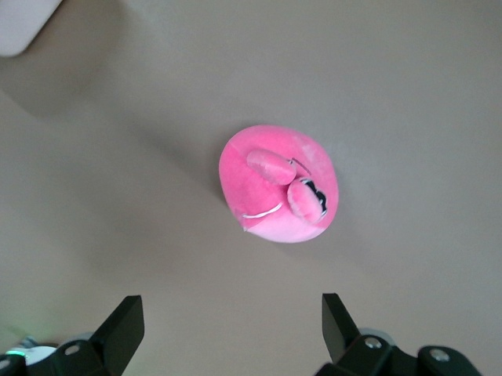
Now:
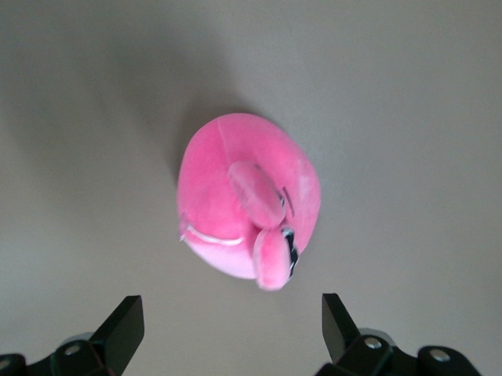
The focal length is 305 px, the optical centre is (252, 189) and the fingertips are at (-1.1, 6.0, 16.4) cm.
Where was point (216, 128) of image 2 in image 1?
[230, 145]
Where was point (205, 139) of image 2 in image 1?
[226, 155]
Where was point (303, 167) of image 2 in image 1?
[301, 140]
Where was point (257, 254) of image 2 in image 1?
[292, 202]
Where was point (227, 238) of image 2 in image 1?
[271, 207]
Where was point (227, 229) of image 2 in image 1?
[268, 202]
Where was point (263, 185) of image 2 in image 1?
[270, 156]
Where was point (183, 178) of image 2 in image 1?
[225, 189]
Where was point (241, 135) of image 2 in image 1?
[247, 140]
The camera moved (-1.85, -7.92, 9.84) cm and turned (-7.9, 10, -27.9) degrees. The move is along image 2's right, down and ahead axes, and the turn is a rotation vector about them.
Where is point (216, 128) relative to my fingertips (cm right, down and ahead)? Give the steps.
In image 1: (230, 145)
Lens distortion: small
With the camera's turn undone = (230, 145) rotated by (7.9, -10, 27.9) degrees = (211, 82)
Disparity in y = 82 - 128 = -46 px
Pixels from centre = 82 - 189 = -107 px
Depth = (focal length * move down - pixels from centre * move ahead) / disparity = (305 * (-7.92) - (-107) * 9.84) / (-46) = (-2415.6 - (-1052.88)) / (-46) = -1362.72 / (-46) = 29.6 cm
Right of the camera = (x - centre x) * depth / focal length = (216 - 252) * 29.6 / 305 = -3.5 cm
Down from the camera = (y - centre y) * depth / focal length = (128 - 189) * 29.6 / 305 = -5.9 cm
From the fingertips = (right, down, depth) - fingertips = (-3.5, -5.9, 29.6) - (-1.1, 6.0, 16.4) = (-2.4, -11.9, 13.2) cm
Would the fingertips close on that exact spot? no
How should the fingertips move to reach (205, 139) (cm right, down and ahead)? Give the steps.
In image 1: (226, 155)
Lens distortion: small
With the camera's turn undone = (226, 155) rotated by (7.9, -10, 27.9) degrees = (202, 90)
Disparity in y = 90 - 139 = -49 px
Pixels from centre = 90 - 189 = -99 px
Depth = (focal length * move down - pixels from centre * move ahead) / disparity = (305 * (-7.92) - (-99) * 9.84) / (-49) = (-2415.6 - (-974.16)) / (-49) = -1441.44 / (-49) = 29.4 cm
Right of the camera = (x - centre x) * depth / focal length = (205 - 252) * 29.4 / 305 = -4.5 cm
Down from the camera = (y - centre y) * depth / focal length = (139 - 189) * 29.4 / 305 = -4.8 cm
From the fingertips = (right, down, depth) - fingertips = (-4.5, -4.8, 29.4) - (-1.1, 6.0, 16.4) = (-3.4, -10.8, 13.0) cm
Would the fingertips close on that exact spot? no
